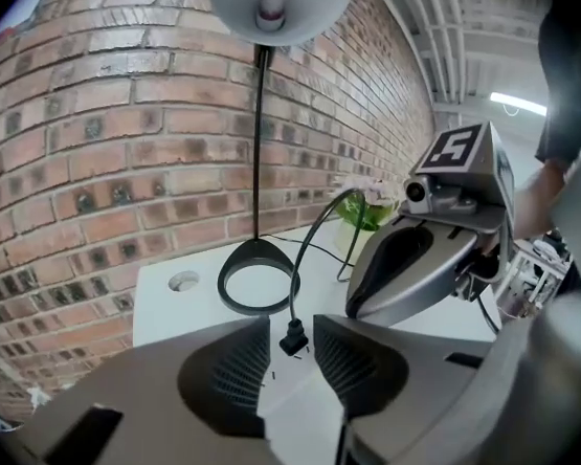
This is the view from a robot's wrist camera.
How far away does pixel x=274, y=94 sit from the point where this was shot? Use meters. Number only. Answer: 0.310
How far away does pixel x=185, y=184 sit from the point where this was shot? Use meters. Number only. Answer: 0.269
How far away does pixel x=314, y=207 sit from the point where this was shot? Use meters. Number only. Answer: 0.540
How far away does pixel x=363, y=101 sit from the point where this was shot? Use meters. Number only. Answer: 0.522
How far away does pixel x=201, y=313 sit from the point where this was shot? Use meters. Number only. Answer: 0.186
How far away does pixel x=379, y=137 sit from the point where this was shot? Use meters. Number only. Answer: 0.695
